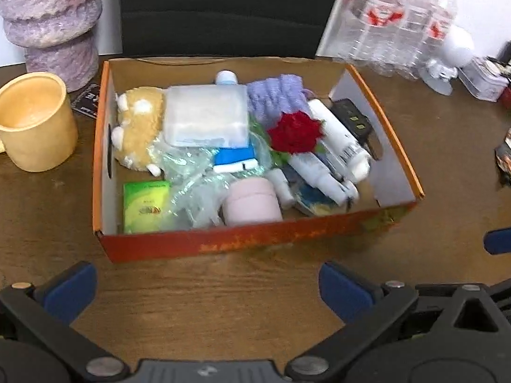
Q1. What's the pink jar at 252,201's width (cm)?
A1. 5.1 cm

Q2. Estimate, in the real 3D scene, the distance from the pink jar at 252,201 to the plush toy at 138,130. [cm]
A2. 13.8 cm

Q3. how far is it the green packet at 147,207 to the orange cardboard box at 250,240
[cm]
A3. 10.5 cm

